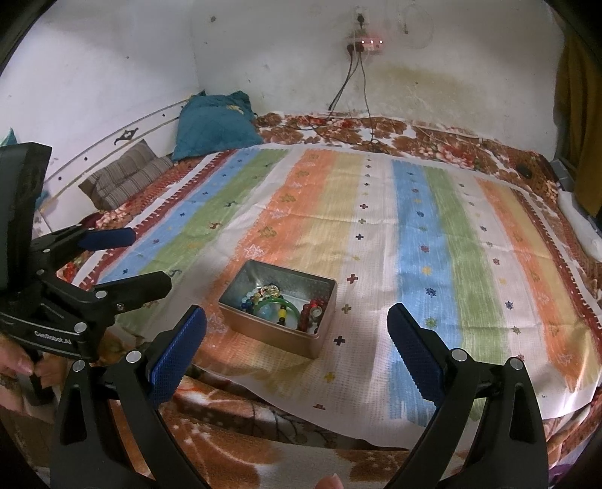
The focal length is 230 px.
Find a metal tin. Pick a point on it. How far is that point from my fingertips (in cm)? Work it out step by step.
Where the fingertips would meet: pixel (302, 309), depth ≈ 12.9 cm
Metal tin: pixel (304, 286), depth ≈ 33.5 cm
Forward = object depth − fingertip depth = 33.5 − 12.9 = 20.6 cm
Right of the fingertips ≈ 0.4 cm
Down from the fingertips ≈ 2.2 cm
Total distance = √(forward² + right² + down²) = √(20.6² + 0.4² + 2.2²) = 20.7 cm
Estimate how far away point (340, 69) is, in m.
0.852
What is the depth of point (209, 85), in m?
1.074
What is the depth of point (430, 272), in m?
0.376
